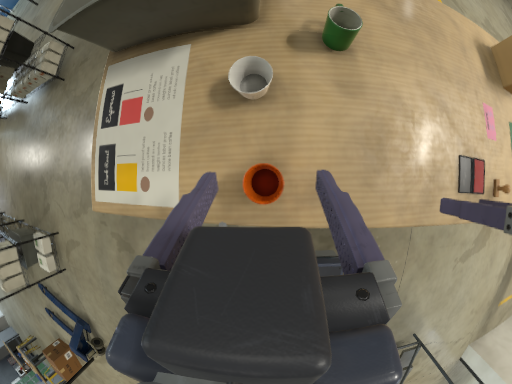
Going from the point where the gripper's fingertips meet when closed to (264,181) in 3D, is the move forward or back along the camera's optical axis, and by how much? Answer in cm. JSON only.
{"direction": "forward", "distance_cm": 27.7}

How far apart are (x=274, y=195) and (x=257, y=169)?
0.064 meters

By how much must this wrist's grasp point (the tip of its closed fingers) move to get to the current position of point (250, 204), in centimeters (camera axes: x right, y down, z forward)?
(-2.0, 3.7, 28.6)

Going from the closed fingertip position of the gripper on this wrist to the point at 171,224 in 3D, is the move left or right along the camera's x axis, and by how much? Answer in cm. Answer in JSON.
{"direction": "left", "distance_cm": 5.4}

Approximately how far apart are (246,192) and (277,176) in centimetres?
9.1

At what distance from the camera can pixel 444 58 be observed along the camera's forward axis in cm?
36.5

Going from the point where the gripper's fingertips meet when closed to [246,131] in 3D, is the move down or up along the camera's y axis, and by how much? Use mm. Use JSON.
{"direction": "up", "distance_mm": 122}

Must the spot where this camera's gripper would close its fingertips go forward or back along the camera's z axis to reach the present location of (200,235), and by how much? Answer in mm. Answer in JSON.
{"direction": "back", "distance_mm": 120}

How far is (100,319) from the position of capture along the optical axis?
1.635 m

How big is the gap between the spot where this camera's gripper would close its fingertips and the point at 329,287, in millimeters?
119

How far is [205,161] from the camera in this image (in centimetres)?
45.6

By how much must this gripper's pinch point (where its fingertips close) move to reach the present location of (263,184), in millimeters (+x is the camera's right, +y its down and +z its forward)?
(8, -6, 278)

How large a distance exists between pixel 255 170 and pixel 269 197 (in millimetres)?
63

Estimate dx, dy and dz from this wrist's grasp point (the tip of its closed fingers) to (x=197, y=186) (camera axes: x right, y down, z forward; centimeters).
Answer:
(-5.0, 0.6, -2.3)

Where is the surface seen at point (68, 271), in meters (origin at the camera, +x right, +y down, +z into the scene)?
(-2.222, 0.942, 1.627)

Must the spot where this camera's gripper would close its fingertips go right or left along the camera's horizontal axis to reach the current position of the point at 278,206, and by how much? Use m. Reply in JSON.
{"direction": "right", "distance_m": 0.041}

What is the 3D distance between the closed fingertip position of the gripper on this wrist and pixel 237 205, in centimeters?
29.5

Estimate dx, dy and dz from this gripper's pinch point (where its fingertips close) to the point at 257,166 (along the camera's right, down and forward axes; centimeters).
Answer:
(-0.5, -3.8, 22.3)

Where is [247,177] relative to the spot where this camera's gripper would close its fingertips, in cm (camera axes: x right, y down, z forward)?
(-2.5, -1.8, 23.5)

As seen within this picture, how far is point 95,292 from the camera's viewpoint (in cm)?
159.5
